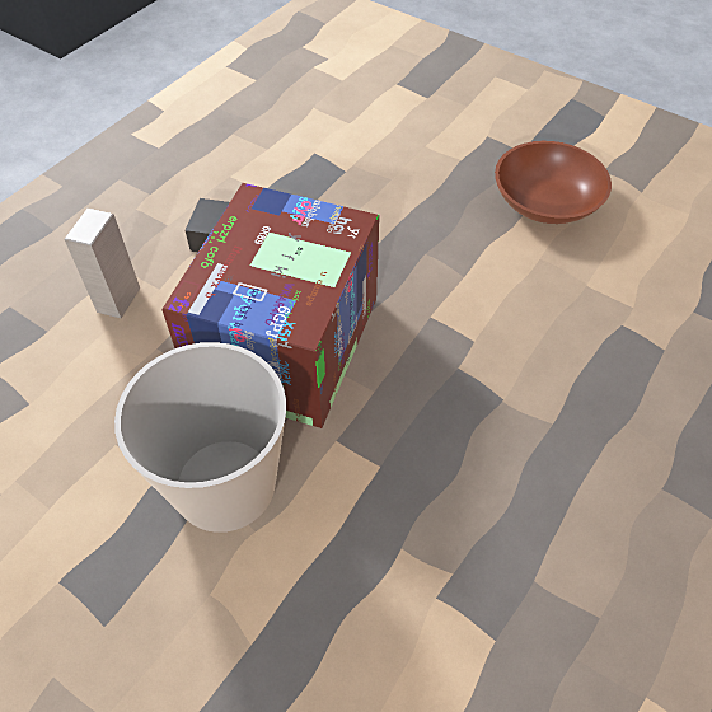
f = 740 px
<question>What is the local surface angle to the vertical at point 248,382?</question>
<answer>9 deg.</answer>
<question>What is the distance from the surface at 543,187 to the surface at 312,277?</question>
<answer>266 millimeters.</answer>
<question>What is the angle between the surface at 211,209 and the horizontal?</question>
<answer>0 deg.</answer>
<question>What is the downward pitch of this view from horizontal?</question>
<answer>54 deg.</answer>
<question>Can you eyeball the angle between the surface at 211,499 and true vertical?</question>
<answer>9 deg.</answer>
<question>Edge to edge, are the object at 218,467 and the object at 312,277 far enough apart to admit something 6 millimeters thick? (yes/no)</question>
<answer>Yes.</answer>
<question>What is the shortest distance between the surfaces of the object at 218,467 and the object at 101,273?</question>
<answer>115 millimeters.</answer>
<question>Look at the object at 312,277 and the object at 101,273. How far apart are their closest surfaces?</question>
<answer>74 millimeters.</answer>
